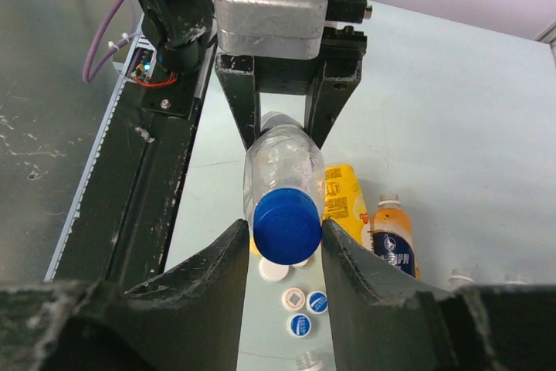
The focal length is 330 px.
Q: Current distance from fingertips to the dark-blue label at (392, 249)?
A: Estimated at 32.1 centimetres.
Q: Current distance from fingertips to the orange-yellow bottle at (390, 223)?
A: Estimated at 32.9 centimetres.
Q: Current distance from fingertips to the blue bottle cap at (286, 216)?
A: Estimated at 1.2 centimetres.
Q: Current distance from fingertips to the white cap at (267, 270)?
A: Estimated at 30.7 centimetres.
